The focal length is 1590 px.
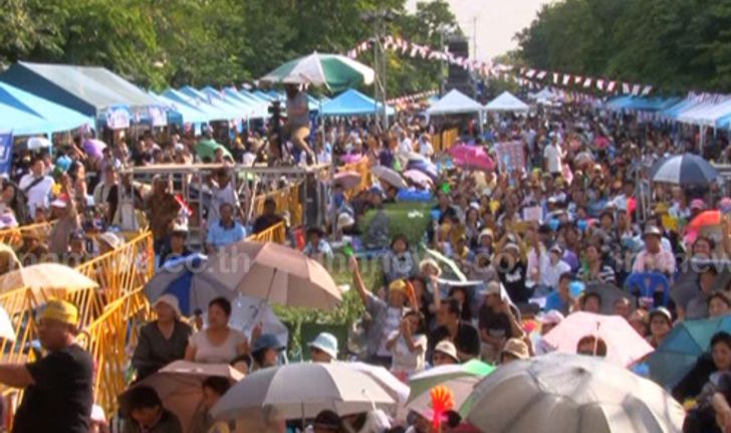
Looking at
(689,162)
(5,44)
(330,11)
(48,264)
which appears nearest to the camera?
(48,264)

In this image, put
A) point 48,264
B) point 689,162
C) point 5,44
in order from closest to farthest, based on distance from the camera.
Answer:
point 48,264 < point 689,162 < point 5,44

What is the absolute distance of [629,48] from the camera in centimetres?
5425

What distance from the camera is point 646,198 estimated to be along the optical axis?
23406 millimetres

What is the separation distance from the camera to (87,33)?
3762 cm

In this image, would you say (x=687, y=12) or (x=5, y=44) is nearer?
(x=5, y=44)

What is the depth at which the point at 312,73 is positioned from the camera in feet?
72.6

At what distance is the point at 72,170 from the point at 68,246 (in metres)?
9.38

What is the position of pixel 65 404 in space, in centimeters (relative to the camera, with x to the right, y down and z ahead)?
(-152, 95, 802)

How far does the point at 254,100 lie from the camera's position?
53.1m

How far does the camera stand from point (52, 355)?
7.92 meters

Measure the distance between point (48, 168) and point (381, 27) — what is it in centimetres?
2243

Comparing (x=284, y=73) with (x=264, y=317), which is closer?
(x=264, y=317)

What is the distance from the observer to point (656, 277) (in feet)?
52.6

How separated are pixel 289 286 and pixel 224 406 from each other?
13.5 ft

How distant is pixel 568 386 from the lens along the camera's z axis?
818 cm

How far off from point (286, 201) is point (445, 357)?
11.3 m

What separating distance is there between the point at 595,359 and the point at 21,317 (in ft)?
17.3

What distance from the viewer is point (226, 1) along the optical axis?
198 ft

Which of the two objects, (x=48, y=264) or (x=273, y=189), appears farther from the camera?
(x=273, y=189)

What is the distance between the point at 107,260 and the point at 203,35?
37182mm

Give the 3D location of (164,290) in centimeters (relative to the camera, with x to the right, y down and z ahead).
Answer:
(-167, 61, 1312)

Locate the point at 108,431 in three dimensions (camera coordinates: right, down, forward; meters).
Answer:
(-1.78, 1.49, 11.00)
